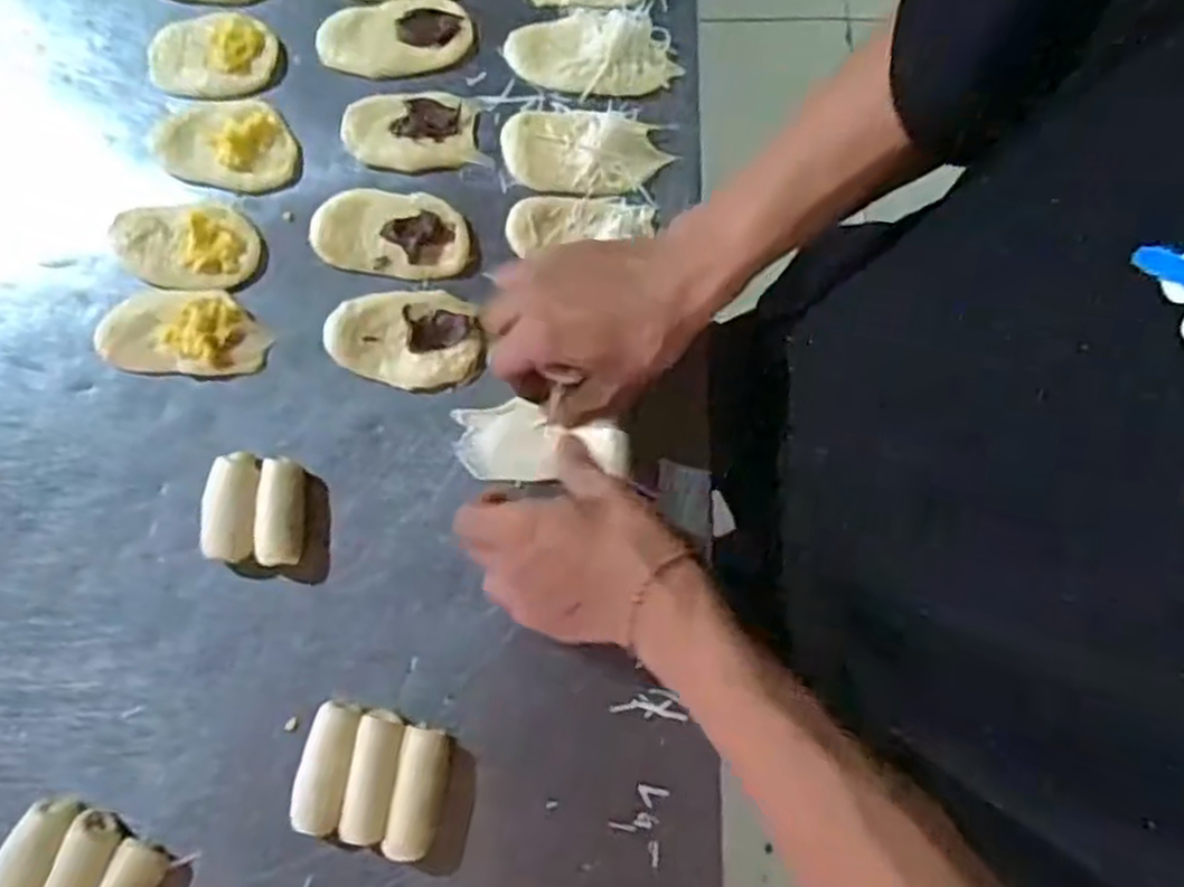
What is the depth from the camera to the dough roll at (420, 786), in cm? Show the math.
Edge pixels: (431, 728), (404, 864)
Actual size parallel to the image plane ≈ 7.7 cm
Size in pixels = √((431 - 404)² + (864 - 728)²) = 139 px
Focal length ≈ 870 px
Distance = focal length × actual size / size in pixels = 870 × 7.7 / 139 = 48.2 cm
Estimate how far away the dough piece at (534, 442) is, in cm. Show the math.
Edge pixels: (455, 451), (628, 435)
Actual size parallel to the image plane ≈ 10.4 cm
Size in pixels = √((628 - 455)² + (451 - 435)²) = 174 px
Distance = focal length × actual size / size in pixels = 870 × 10.4 / 174 = 52.0 cm
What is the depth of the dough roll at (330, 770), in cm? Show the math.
Edge pixels: (337, 701), (308, 836)
Actual size parallel to the image plane ≈ 7.7 cm
Size in pixels = √((337 - 308)² + (836 - 701)²) = 138 px
Distance = focal length × actual size / size in pixels = 870 × 7.7 / 138 = 48.5 cm
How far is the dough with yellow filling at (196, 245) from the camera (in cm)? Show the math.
Edge pixels: (111, 245), (264, 245)
Actual size parallel to the image plane ≈ 9.6 cm
Size in pixels = 264 - 111 = 153 px
Distance = focal length × actual size / size in pixels = 870 × 9.6 / 153 = 54.6 cm
